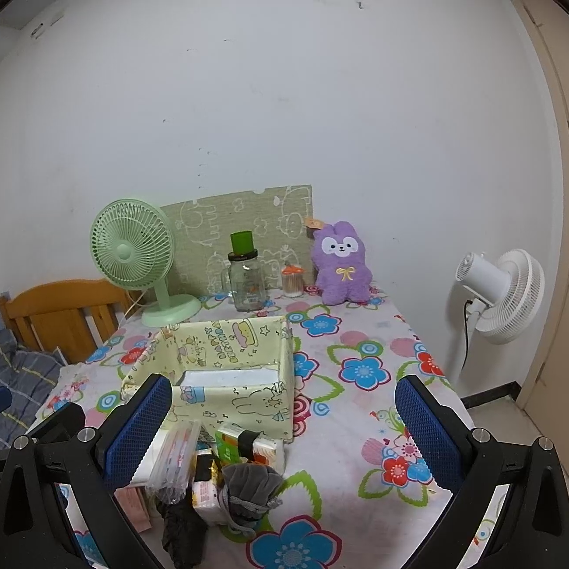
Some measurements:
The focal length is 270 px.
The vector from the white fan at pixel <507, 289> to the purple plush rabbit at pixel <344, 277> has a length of 473 millimeters.
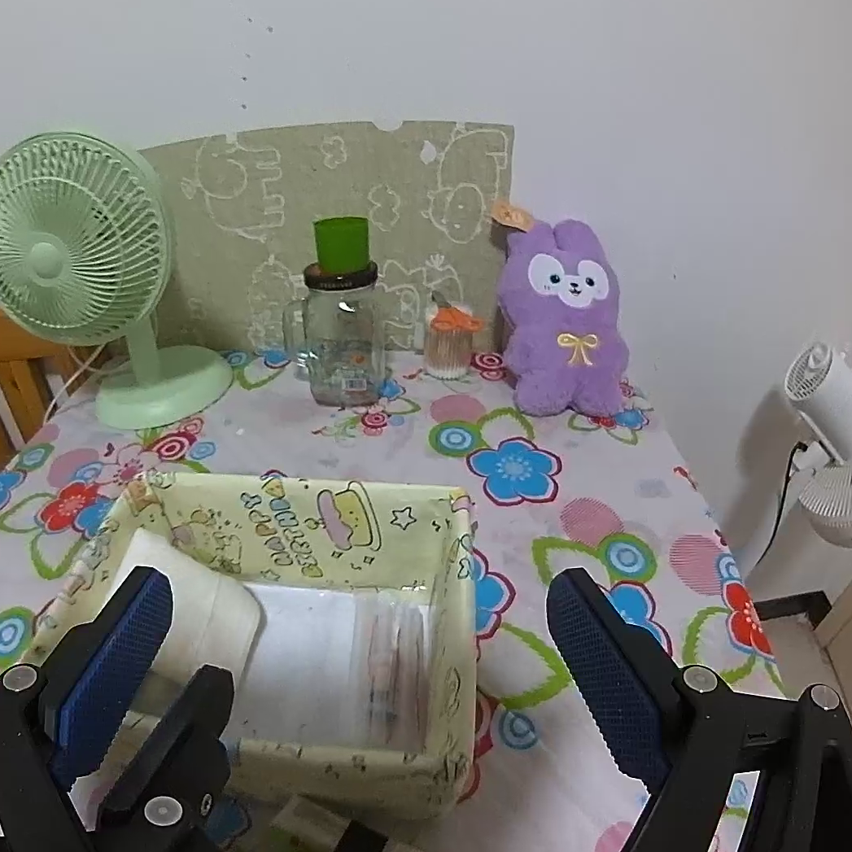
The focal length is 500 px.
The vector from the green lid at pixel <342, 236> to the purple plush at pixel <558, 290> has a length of 221 millimeters.
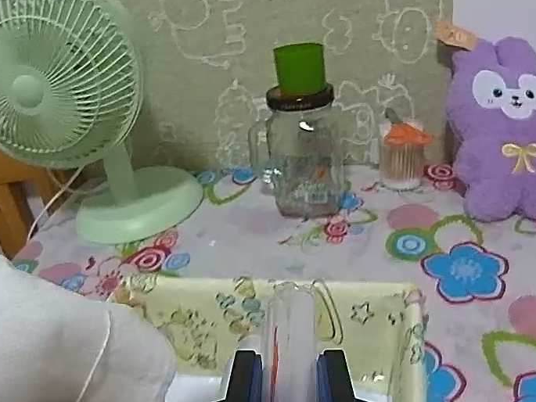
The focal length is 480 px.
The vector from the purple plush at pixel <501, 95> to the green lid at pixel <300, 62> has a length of 221 millimeters.
